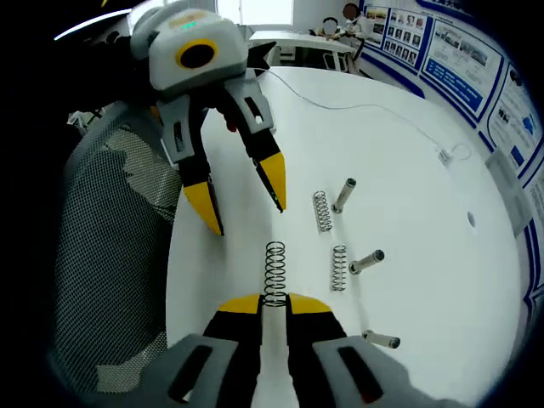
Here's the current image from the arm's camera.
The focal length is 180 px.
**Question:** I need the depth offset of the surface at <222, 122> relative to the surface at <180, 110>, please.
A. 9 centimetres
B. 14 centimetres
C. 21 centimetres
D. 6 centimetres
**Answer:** C. 21 centimetres

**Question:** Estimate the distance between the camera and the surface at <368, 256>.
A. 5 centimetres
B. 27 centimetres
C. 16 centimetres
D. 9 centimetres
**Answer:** C. 16 centimetres

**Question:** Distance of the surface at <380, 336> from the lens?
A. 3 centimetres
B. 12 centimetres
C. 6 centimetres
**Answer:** B. 12 centimetres

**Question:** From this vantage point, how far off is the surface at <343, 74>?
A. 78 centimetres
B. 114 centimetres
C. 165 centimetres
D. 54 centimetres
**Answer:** D. 54 centimetres

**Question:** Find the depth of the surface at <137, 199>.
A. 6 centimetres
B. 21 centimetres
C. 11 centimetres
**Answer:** B. 21 centimetres

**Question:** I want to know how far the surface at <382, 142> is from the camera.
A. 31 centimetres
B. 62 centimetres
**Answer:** A. 31 centimetres

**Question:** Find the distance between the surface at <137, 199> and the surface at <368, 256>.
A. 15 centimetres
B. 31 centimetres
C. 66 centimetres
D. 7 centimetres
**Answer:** B. 31 centimetres

